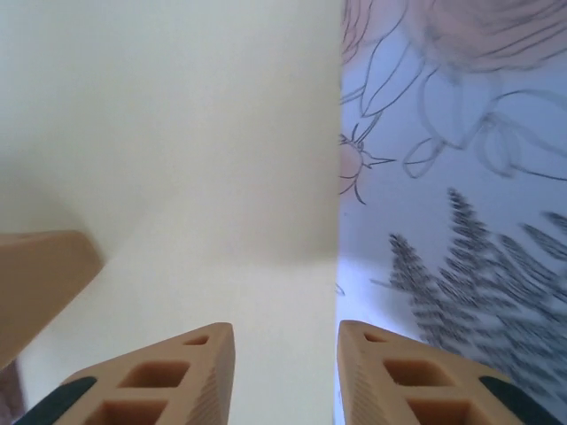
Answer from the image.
[request] Need to know the nearer one: the point at [207, 54] or the point at [431, 357].
[reply] the point at [431, 357]
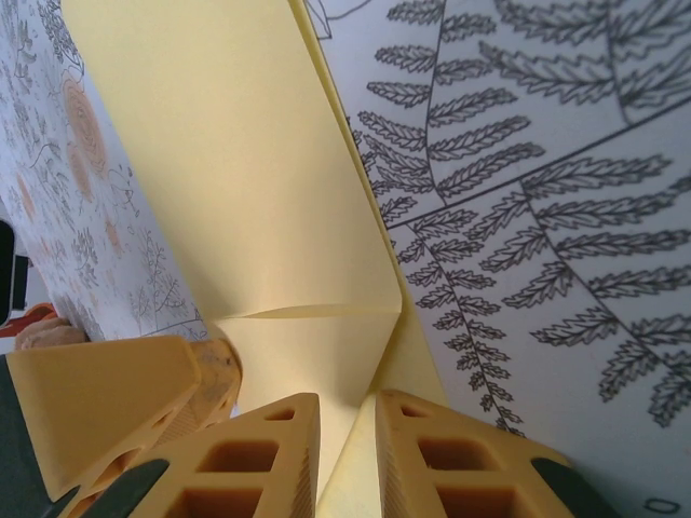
[request] Need to know the nearer one: the point at [530, 448] or the sheet seen at [248, 183].
[reply] the point at [530, 448]
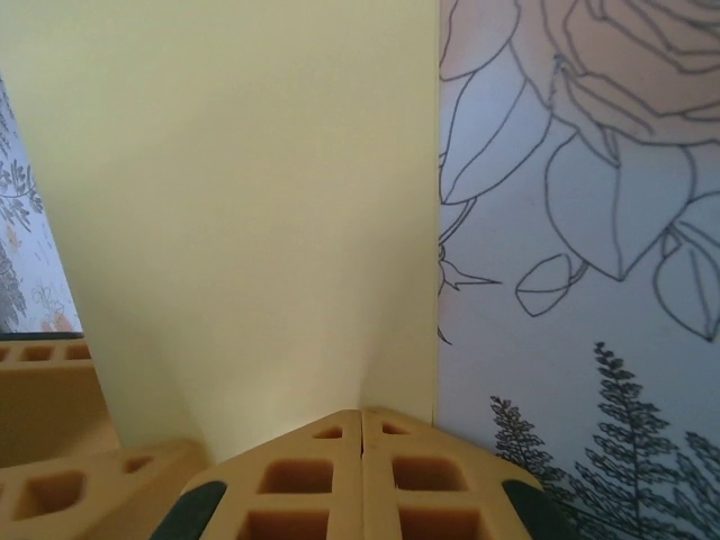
[request] Need to know the nearer one: the paper seen at [248, 204] or the point at [533, 34].
[reply] the point at [533, 34]
